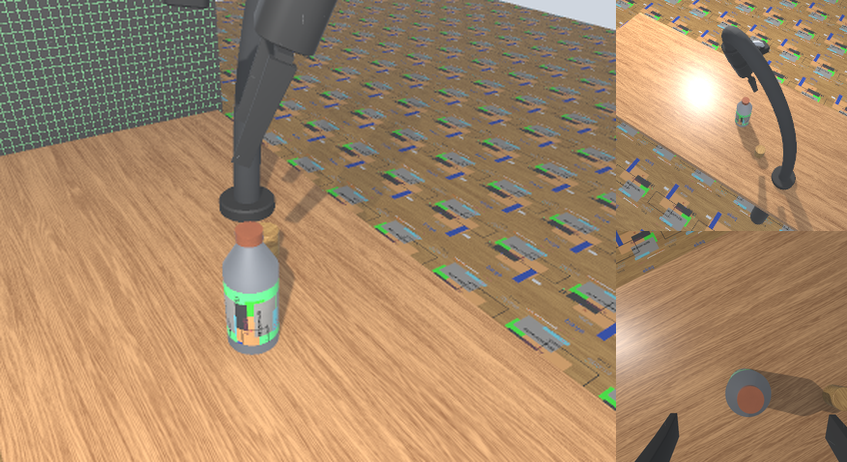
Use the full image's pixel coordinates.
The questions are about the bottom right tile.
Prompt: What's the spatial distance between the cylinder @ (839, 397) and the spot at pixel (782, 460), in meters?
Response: roughly 0.155m

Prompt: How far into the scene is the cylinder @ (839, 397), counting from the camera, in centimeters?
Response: roughly 32.8cm

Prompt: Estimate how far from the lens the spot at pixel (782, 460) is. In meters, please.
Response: roughly 0.363m

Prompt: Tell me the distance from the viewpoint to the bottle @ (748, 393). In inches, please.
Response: roughly 8.8in

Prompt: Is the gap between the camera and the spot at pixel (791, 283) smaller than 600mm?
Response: yes

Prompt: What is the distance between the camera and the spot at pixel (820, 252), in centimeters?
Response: roughly 39.3cm

